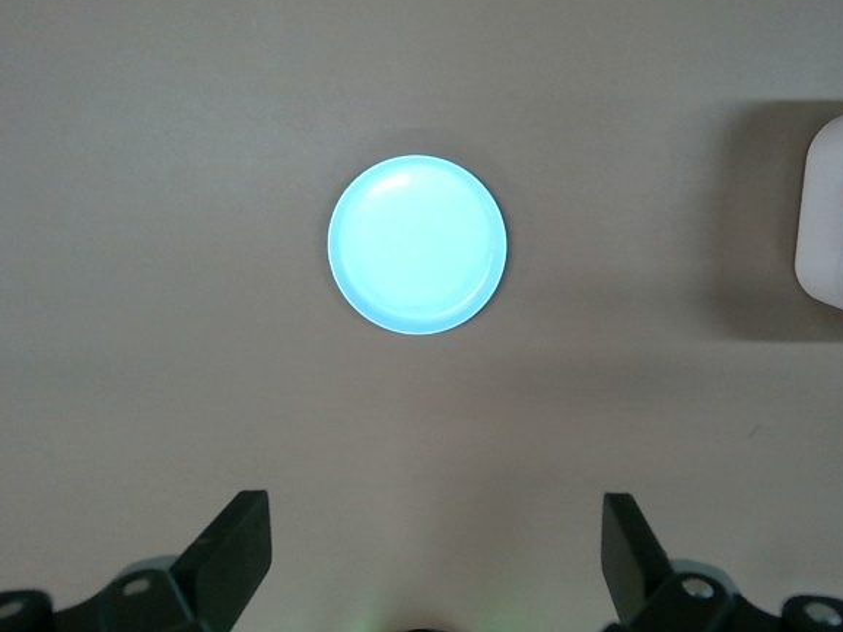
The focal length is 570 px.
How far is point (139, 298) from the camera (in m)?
0.609
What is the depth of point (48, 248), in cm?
59.7
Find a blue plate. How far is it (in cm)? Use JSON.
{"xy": [416, 235], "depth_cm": 60.1}
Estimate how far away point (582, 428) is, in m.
0.646
